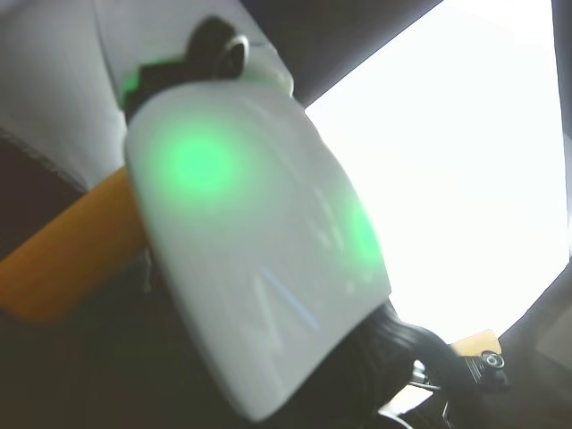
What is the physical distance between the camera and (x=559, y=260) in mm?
558

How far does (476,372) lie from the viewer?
0.935 feet

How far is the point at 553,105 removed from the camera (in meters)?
0.42

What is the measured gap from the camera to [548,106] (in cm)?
41.4

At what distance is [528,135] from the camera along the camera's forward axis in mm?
420

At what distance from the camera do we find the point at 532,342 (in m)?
1.50

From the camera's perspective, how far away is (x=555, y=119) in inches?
16.84
